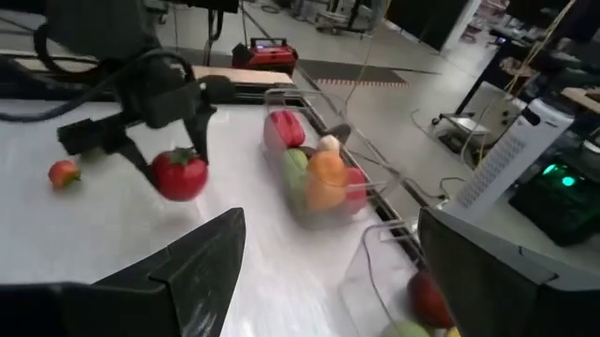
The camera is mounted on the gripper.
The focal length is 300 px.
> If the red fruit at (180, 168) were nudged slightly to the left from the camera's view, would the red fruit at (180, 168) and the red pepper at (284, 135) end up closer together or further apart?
Further apart
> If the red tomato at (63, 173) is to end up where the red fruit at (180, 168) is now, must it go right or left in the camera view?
Right
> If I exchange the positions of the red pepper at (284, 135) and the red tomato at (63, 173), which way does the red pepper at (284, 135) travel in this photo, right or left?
Left
